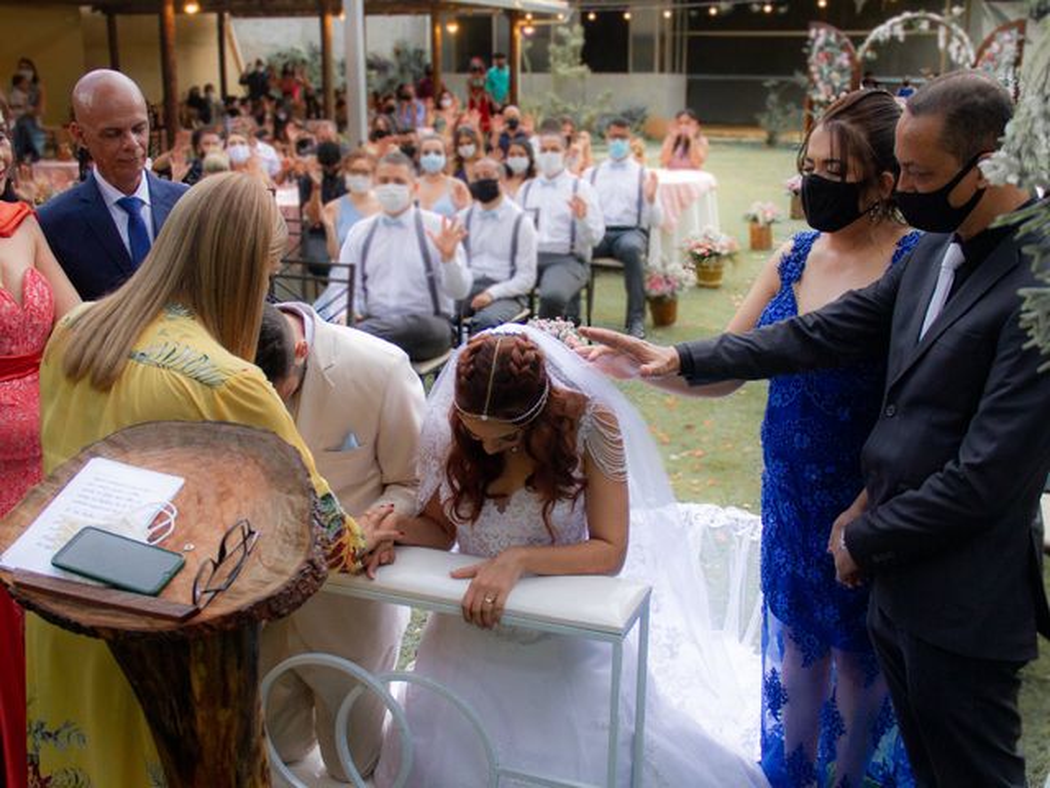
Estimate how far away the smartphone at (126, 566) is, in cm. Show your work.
Edges: (64, 544), (174, 578)
True size parallel to the image plane ~ 17.8 cm
Size in pixels = sqrt((174 - 64)**2 + (578 - 544)**2) = 115 px
Focal length ~ 1110 px
Depth = focal length * true size / size in pixels = 1110 * 17.8 / 115 = 171.8 cm
